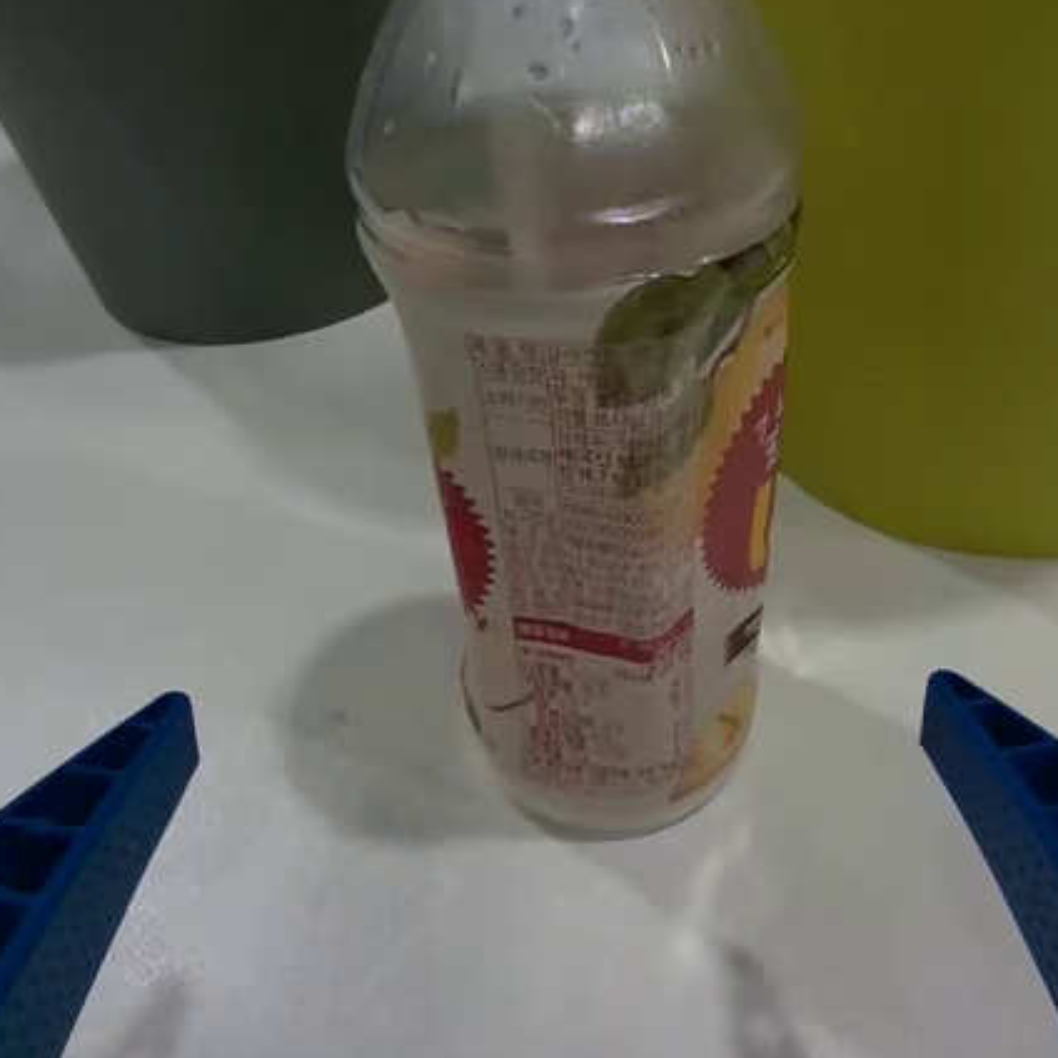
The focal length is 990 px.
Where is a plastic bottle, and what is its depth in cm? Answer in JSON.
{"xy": [587, 378], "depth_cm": 13.3}
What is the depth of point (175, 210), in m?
0.340
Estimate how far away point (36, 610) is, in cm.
27.8
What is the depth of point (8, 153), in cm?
54.0
